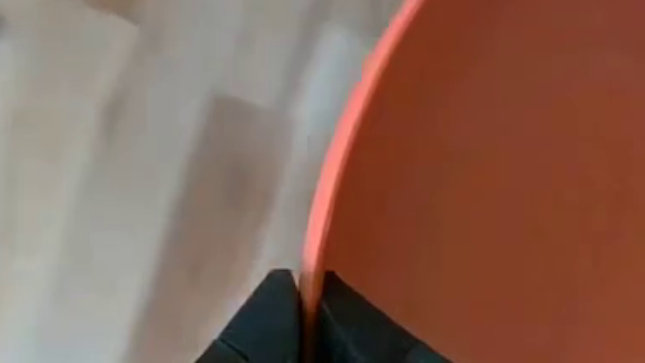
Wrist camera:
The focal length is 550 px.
(1) Point x=401, y=341 vs point x=572, y=335, which is nearer the lens?
Solution: Of point x=572, y=335 and point x=401, y=341, the one nearer the lens is point x=401, y=341.
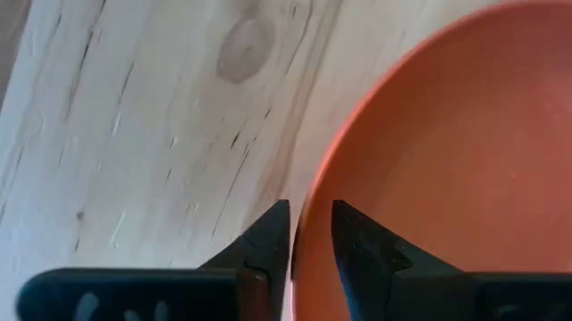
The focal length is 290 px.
(2) Point x=238, y=128 vs point x=472, y=254, which is nearer the lens?
Solution: Of point x=472, y=254 and point x=238, y=128, the one nearer the lens is point x=238, y=128.
